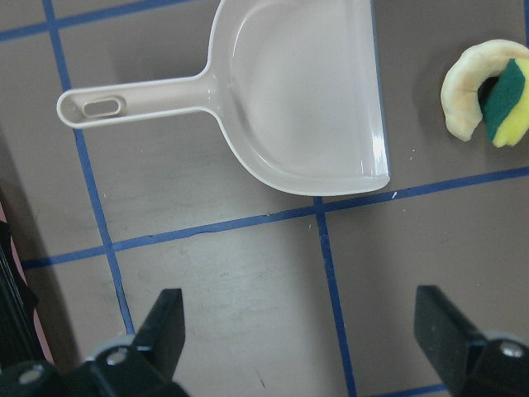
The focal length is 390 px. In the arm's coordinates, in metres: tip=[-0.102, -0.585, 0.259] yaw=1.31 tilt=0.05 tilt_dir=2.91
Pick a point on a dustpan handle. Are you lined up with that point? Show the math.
Dustpan handle: pixel (83, 107)
Spot straight below the gripper: (287, 194)
Offset right in the picture ≈ -0.171 m
Offset up in the picture ≈ 0.089 m
Picture right, in the arm's axes = (cos(yaw), sin(yaw)) = (cos(1.31), sin(1.31)) = (0.258, 0.966)
Picture up, in the arm's axes = (-sin(yaw), cos(yaw)) = (-0.966, 0.258)
Move = offset right * picture right + offset up * picture up = -0.171 * (0.258, 0.966) + 0.089 * (-0.966, 0.258) = (-0.130, -0.142) m
Goal = tip + move = (-0.102, -0.585) + (-0.130, -0.142) = (-0.232, -0.727) m
Distance to move = sqrt((-0.130)^2 + (-0.142)^2) = 0.193 m
Lined up (within 0.02 m)? 0.193 >= 0.02, so no
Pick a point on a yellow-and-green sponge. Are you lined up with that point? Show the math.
Yellow-and-green sponge: pixel (506, 107)
Spot straight below the gripper: (287, 194)
Offset right in the picture ≈ 0.199 m
Offset up in the picture ≈ 0.085 m
Picture right, in the arm's axes = (cos(yaw), sin(yaw)) = (cos(1.31), sin(1.31)) = (0.258, 0.966)
Picture up, in the arm's axes = (-sin(yaw), cos(yaw)) = (-0.966, 0.258)
Move = offset right * picture right + offset up * picture up = 0.199 * (0.258, 0.966) + 0.085 * (-0.966, 0.258) = (-0.031, 0.214) m
Goal = tip + move = (-0.102, -0.585) + (-0.031, 0.214) = (-0.133, -0.371) m
Distance to move = sqrt((-0.031)^2 + 0.214^2) = 0.216 m
Lined up (within 0.02 m)? 0.216 >= 0.02, so no
